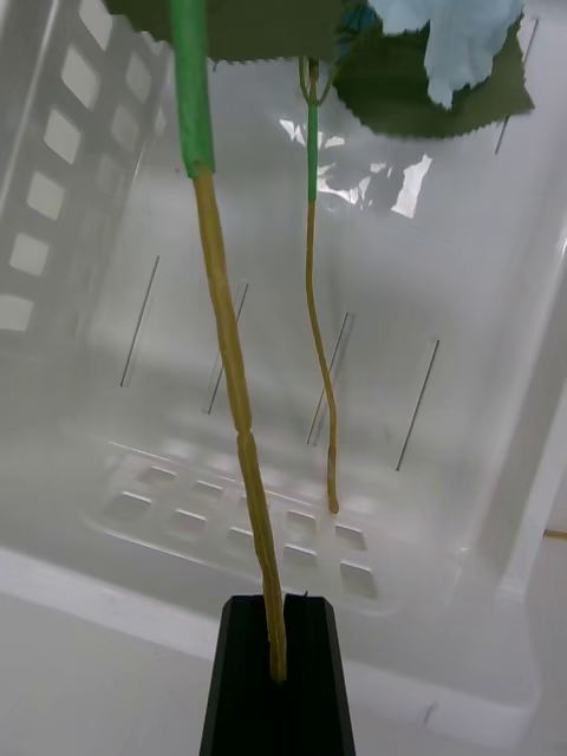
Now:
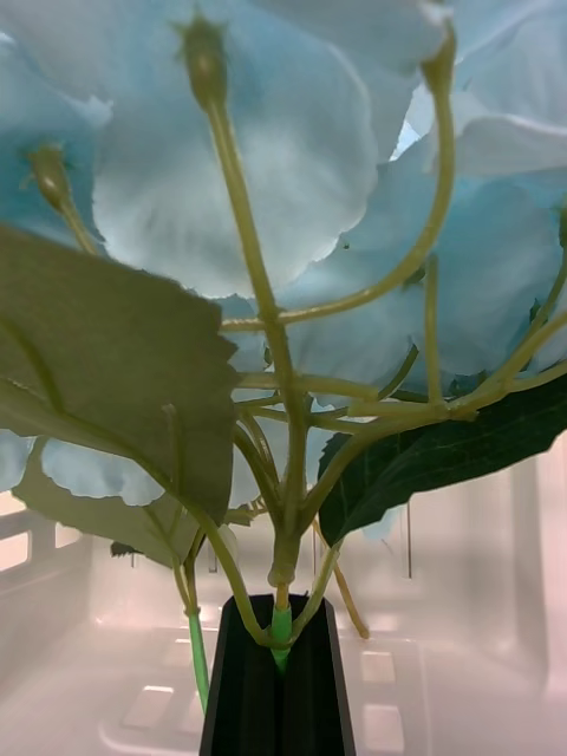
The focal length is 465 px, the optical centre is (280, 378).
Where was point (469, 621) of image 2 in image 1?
[437, 522]
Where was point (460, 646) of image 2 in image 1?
[423, 541]
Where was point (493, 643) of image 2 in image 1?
[451, 546]
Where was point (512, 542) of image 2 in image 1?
[501, 463]
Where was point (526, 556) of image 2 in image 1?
[514, 475]
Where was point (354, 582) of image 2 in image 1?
[343, 460]
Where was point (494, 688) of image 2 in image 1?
[454, 576]
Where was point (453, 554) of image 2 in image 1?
[443, 459]
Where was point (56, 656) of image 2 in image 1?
[25, 444]
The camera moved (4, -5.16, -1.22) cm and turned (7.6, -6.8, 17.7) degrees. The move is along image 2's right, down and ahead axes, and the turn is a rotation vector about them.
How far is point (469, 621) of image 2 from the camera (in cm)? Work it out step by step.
Match in image 1: (437, 522)
Lens distortion: small
Without the rotation = (437, 522) rotated by (-7.6, 6.8, -17.7) degrees = (561, 532)
Shift in x = 561 − 469 = 92 px
Pixels from centre = 561 − 280 = 281 px
Depth = (focal length × move right − pixels from centre × move ahead) ÷ shift = (465 × 4 − 281 × (-1.22)) ÷ 92 = (1860 − (-342.82)) ÷ 92 = 2202.82 ÷ 92 = 23.9 cm
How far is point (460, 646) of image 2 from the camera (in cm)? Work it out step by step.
Match in image 1: (423, 541)
Lens distortion: small
Without the rotation = (423, 541) rotated by (-7.6, 6.8, -17.7) degrees = (553, 557)
Shift in x = 553 − 460 = 93 px
Pixels from centre = 553 − 280 = 273 px
Depth = (focal length × move right − pixels from centre × move ahead) ÷ shift = (465 × 4 − 273 × (-1.22)) ÷ 93 = (1860 − (-333.06)) ÷ 93 = 2193.06 ÷ 93 = 23.6 cm
